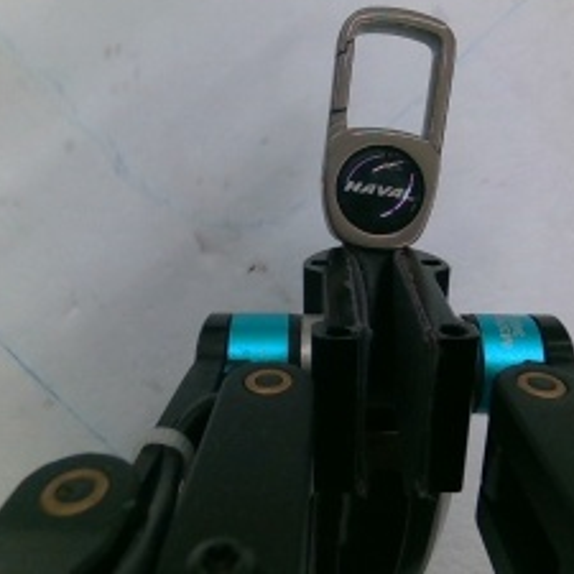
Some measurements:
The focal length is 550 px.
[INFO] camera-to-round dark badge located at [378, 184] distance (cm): 9
